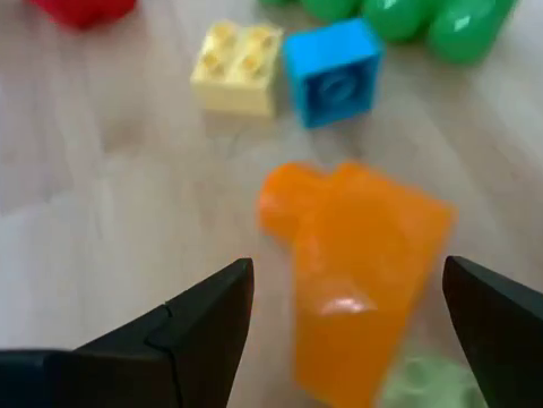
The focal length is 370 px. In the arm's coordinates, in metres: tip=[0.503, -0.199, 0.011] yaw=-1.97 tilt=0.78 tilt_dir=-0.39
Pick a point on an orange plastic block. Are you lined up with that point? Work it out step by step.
Orange plastic block: pixel (363, 227)
Where the gripper would land if it went straight down: (351, 271)
Offset right in the image: about 0.003 m
Offset up in the image: about 0.010 m
Image right, in the arm's axes = (cos(yaw), sin(yaw)) = (cos(-1.97), sin(-1.97)) = (-0.389, -0.921)
Image up, in the arm's axes = (-sin(yaw), cos(yaw)) = (0.921, -0.389)
Move = offset right * image right + offset up * image up = 0.003 * (-0.389, -0.921) + 0.010 * (0.921, -0.389) = (0.008, -0.007) m
Goal = tip + move = (0.503, -0.199) + (0.008, -0.007) = (0.511, -0.206) m
Distance to move = sqrt(0.008^2 + (-0.007)^2) = 0.011 m
Lined up (within 0.02 m)? 0.011 < 0.02, so yes
